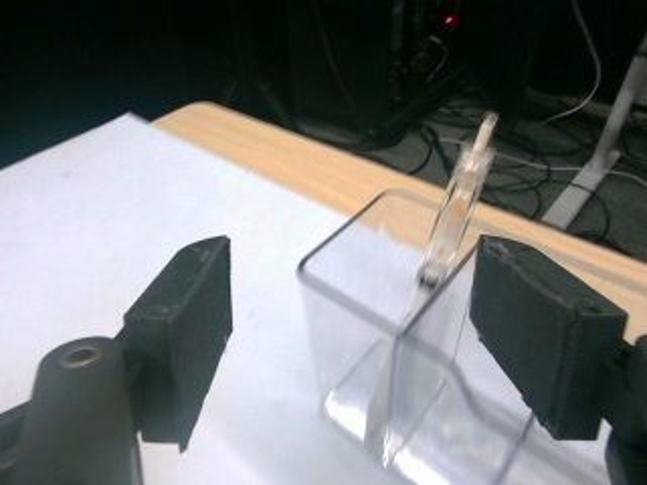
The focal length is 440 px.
Looking at this photo, what's the depth of the spot at (273, 71) in cm? No need to be exact. Digits only. 149
Between the spot at (544, 87) and the spot at (435, 461), which is further from where the shot was taken? spot at (544, 87)
how far away is the spot at (550, 223) from the camera in this shot
Answer in cm. No need to be exact. Digits only. 125
From the camera, how far is the spot at (332, 47) in cm? No need to be exact. Digits only. 141
Figure out whether the spot at (21, 399) or the spot at (7, 304) is nearer the camera. spot at (21, 399)
Let me check the distance from the spot at (550, 223) to the spot at (332, 47). Answer in cm. No need to be exact. Digits only. 85
Distance between the spot at (21, 399) and the spot at (273, 71) please
Answer in cm. No need to be exact. Digits only. 142
